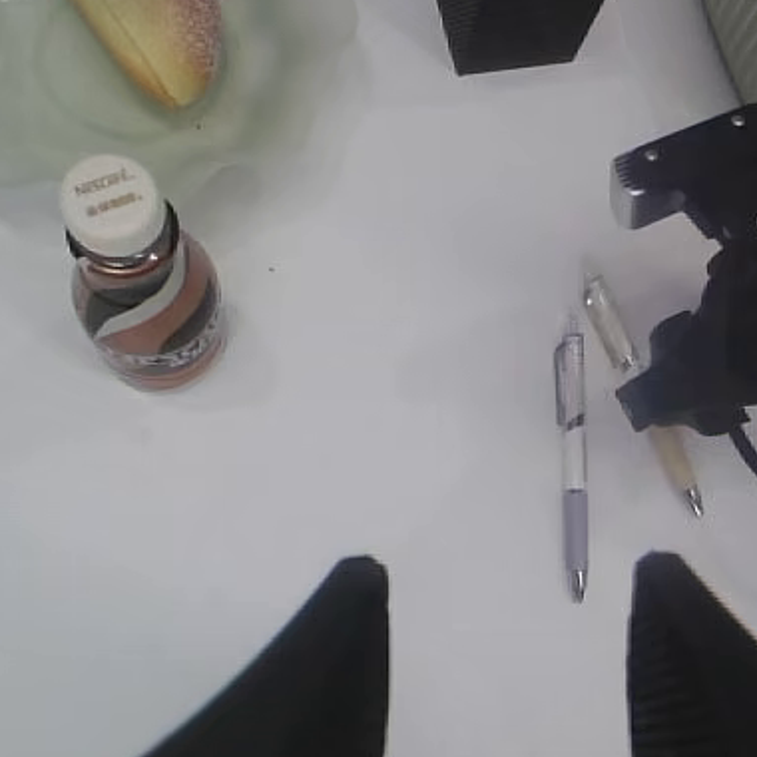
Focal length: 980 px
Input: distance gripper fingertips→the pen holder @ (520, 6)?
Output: 43.5 cm
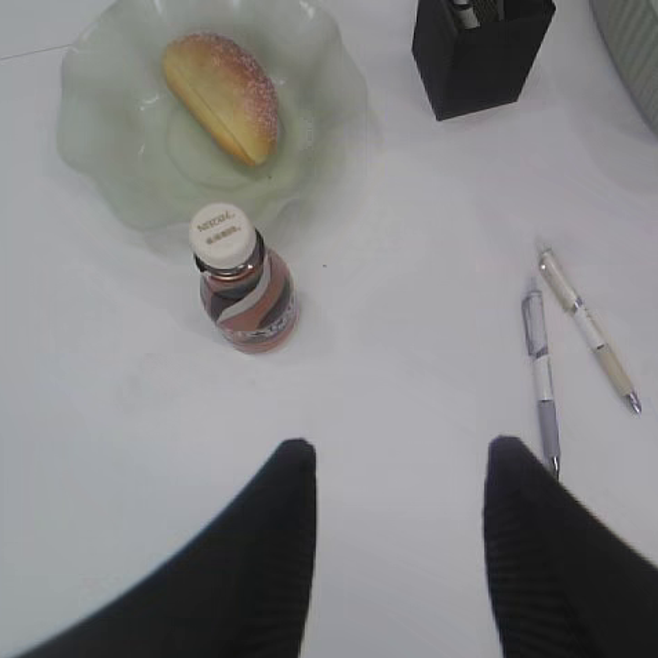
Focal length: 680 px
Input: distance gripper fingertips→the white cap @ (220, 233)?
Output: 25.1 cm
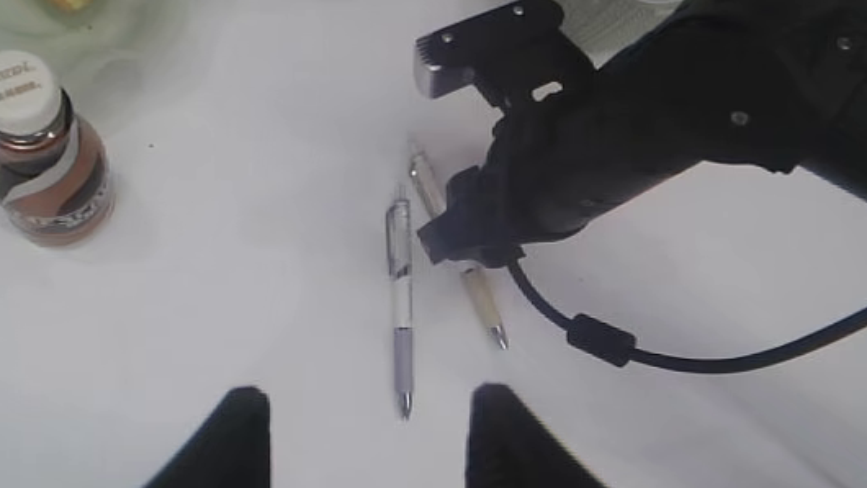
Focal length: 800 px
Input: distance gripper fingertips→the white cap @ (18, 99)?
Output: 25.9 cm
